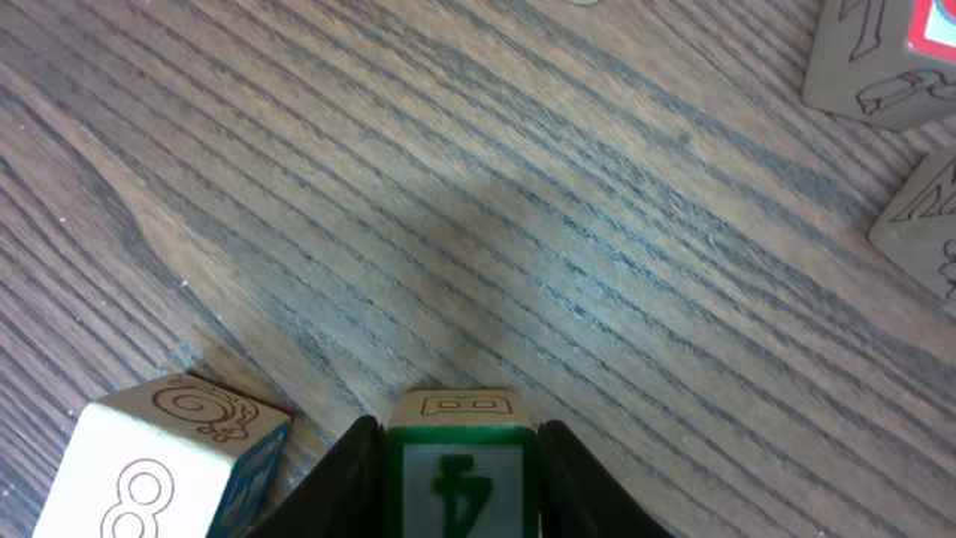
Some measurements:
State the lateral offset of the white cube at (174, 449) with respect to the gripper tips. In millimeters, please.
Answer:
56 millimeters left
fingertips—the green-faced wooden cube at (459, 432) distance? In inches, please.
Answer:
0.5 inches
